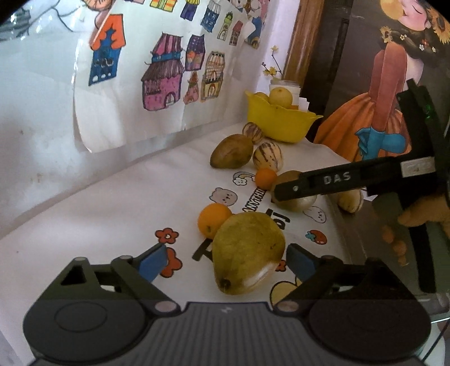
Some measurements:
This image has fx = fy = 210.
(1) Please tell me whether the yellow-green mango or the white printed tablecloth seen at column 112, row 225 is farther from the camera.
Solution: the white printed tablecloth
(2) How wide does the yellow-green mango measure?
Solution: 5.9 cm
(3) what depth is the small orange at
Solution: 18.2 cm
